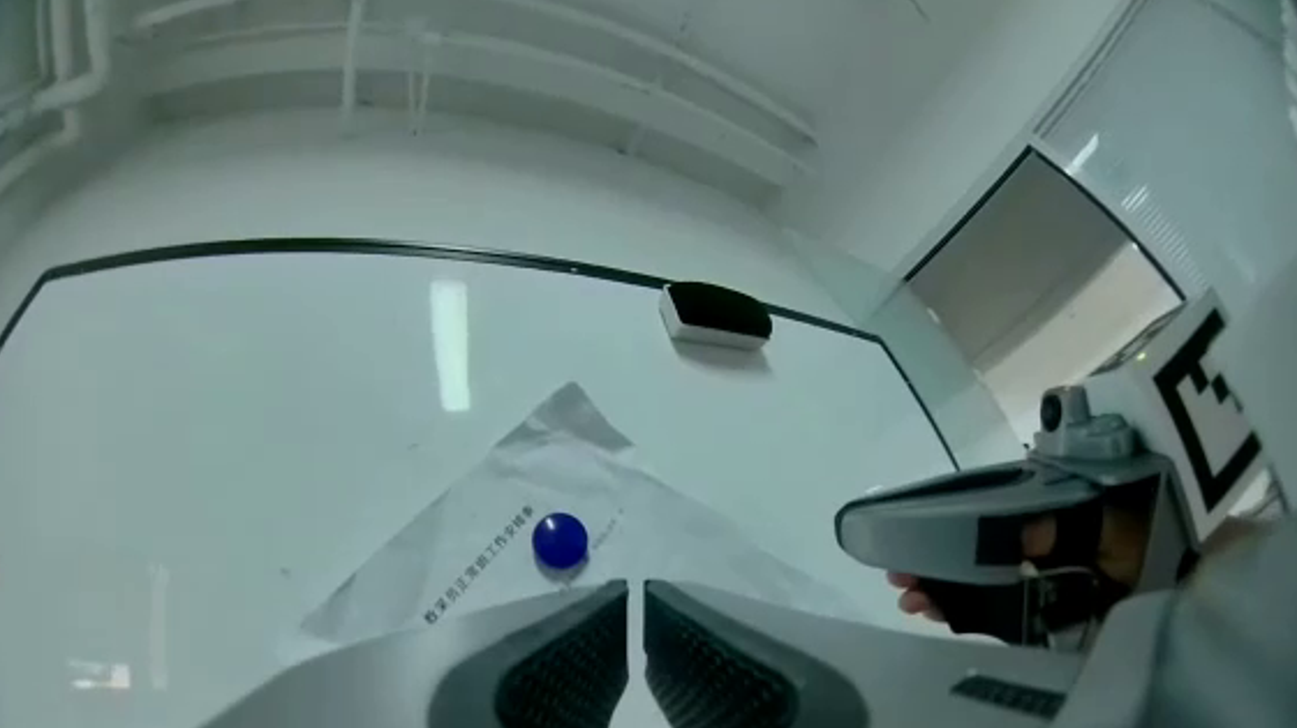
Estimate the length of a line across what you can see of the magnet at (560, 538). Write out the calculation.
Real size ≈ 3.1 cm
Endpoints: (560, 511), (560, 572)
Size in the image = 572 - 511 = 61 px
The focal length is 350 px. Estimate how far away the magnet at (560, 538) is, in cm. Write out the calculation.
Depth = focal length * real size / size in the image = 350 * 3.1 / 61 = 17.8 cm
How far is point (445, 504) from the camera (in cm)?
16.2
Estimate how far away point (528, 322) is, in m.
0.258
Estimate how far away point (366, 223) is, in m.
0.657
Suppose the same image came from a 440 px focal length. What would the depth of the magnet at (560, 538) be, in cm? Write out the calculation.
Depth = focal length * real size / size in the image = 440 * 3.1 / 61 = 22.4 cm
